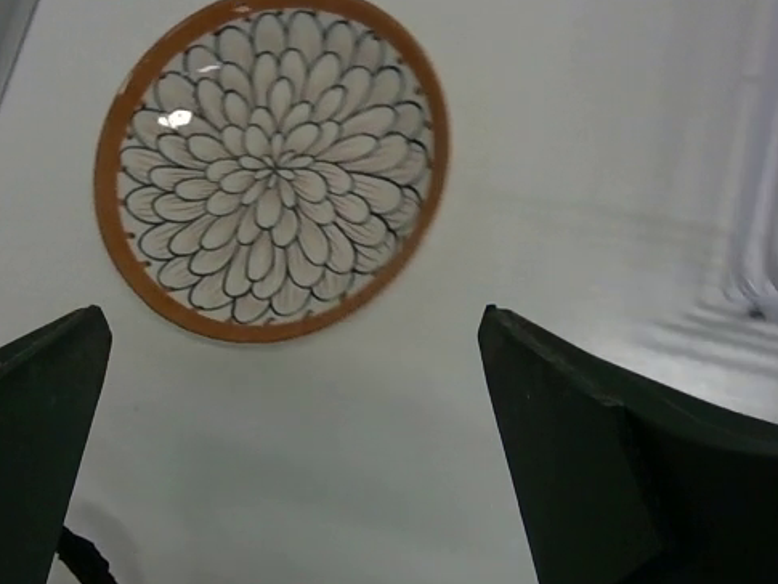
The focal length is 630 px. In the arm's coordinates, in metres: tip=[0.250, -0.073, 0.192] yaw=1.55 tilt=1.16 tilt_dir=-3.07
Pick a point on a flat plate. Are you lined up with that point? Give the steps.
Flat plate: pixel (273, 166)
Going straight down, the gripper lands at: (384, 379)
Error right in the picture ≈ -0.059 m
Error up in the picture ≈ 0.122 m
Picture right, in the arm's axes = (cos(yaw), sin(yaw)) = (cos(1.55), sin(1.55)) = (0.021, 1.000)
Picture up, in the arm's axes = (-sin(yaw), cos(yaw)) = (-1.000, 0.021)
Move = error right × picture right + error up × picture up = -0.059 × (0.021, 1.000) + 0.122 × (-1.000, 0.021) = (-0.123, -0.056) m
Goal = tip + move = (0.250, -0.073) + (-0.123, -0.056) = (0.127, -0.129) m
Distance to move = √((-0.123)² + (-0.056)²) = 0.135 m
Lined up (within 0.02 m)? 0.135 ≥ 0.02, so no
